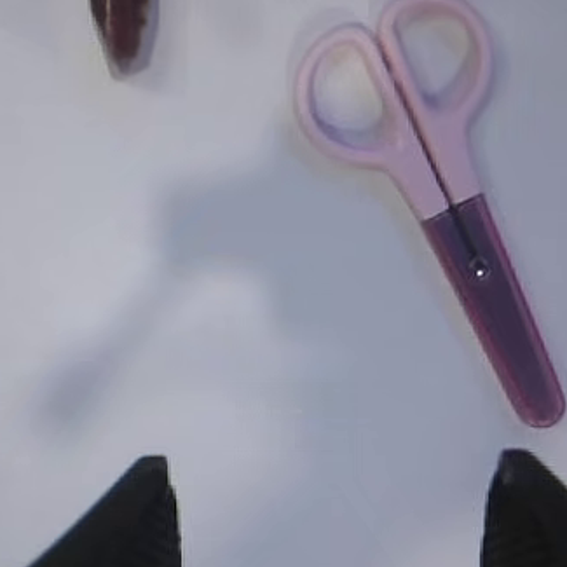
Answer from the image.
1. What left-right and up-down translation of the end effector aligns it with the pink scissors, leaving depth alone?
0.025 m to the right, then 0.017 m up
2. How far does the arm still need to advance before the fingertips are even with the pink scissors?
0.121 m
